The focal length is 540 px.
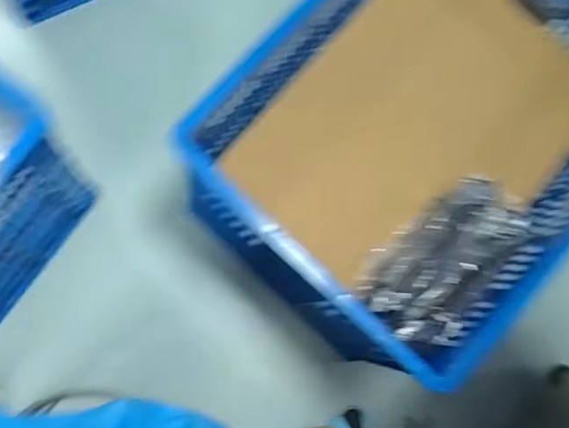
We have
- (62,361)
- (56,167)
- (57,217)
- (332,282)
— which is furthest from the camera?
(62,361)

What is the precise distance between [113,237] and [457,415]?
0.750 m

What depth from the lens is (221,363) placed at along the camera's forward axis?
42.94 inches

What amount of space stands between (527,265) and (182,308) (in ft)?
2.139

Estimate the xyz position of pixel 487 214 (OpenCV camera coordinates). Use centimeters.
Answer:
(28.5, 0.7, 78.6)

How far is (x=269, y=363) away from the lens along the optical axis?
1.077 meters

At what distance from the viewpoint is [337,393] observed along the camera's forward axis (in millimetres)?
1033

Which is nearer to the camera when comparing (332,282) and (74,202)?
(332,282)

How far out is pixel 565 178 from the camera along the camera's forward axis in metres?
0.918

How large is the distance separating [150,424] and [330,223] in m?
0.427

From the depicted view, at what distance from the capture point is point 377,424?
1034 millimetres

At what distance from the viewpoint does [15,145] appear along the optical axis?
2.125 ft

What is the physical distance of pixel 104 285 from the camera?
41.65 inches

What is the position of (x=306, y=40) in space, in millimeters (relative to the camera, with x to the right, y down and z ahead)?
(29, -246, 810)

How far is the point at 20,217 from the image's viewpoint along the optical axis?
79.9cm

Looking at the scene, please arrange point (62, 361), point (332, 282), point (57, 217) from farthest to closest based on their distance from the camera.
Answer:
point (62, 361)
point (57, 217)
point (332, 282)

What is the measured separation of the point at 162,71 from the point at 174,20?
0.129 metres

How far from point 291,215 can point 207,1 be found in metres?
0.804

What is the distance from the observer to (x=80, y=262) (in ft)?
3.408

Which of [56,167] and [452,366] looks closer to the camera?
[452,366]

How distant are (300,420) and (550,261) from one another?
0.568m

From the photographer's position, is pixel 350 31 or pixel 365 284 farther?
pixel 350 31

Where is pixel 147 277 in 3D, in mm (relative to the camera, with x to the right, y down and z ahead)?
(-286, 136, 1082)
